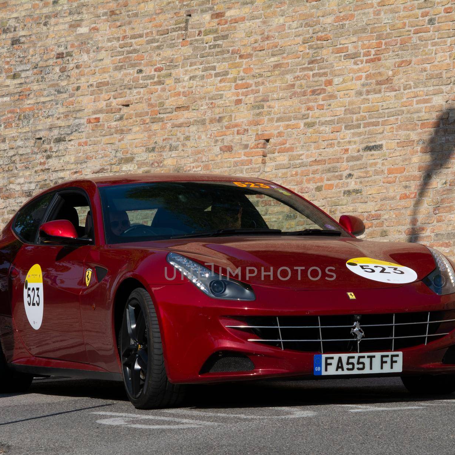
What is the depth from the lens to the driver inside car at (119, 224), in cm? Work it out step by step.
Opposite edges: (119, 210), (119, 235)
Actual span across the line of sight ≈ 15.5 cm
Apparent span = 235 - 210 = 25 px
Focal length ≈ 2030 px
Depth = focal length · actual span / apparent span = 2030 · 15.5 / 25 = 1258.6 cm
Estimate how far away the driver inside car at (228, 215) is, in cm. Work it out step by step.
Opposite edges: (211, 211), (242, 211)
Actual span across the line of sight ≈ 20.3 cm
Apparent span = 242 - 211 = 31 px
Depth = focal length · actual span / apparent span = 2030 · 20.3 / 31 = 1329.3 cm
